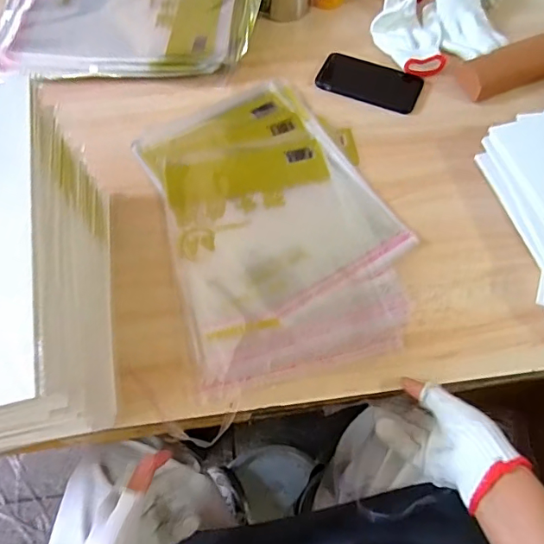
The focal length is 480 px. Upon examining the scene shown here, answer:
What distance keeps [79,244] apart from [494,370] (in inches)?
17.77

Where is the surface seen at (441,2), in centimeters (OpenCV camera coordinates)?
(26.0, -41.4, 73.2)

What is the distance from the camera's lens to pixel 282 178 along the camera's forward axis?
2.082 feet

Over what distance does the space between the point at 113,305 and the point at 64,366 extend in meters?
0.173

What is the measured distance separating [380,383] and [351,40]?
21.47 inches

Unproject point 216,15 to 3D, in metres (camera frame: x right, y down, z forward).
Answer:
(-0.083, -0.382, 0.727)

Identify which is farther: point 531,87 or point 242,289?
point 531,87

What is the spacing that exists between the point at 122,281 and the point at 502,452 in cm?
41.9

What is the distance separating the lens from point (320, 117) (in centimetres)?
67.4

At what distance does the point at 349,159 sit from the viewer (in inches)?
25.52

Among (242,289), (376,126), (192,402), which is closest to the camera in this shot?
(192,402)

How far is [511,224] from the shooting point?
0.590 metres

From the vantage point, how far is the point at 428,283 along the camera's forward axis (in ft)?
1.826

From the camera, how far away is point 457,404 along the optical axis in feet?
1.494

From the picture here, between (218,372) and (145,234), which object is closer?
(218,372)

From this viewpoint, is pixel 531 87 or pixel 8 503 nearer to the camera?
pixel 531 87

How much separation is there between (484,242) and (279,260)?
0.824ft

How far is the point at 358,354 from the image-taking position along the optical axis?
20.61 inches

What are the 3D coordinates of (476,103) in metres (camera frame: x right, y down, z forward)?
(0.287, -0.237, 0.668)

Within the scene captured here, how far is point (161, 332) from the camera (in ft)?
1.749

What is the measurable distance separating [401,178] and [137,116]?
37.3 centimetres

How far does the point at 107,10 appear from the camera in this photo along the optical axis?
2.466 feet

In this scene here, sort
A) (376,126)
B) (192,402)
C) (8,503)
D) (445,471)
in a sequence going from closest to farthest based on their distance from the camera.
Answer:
(445,471)
(192,402)
(376,126)
(8,503)
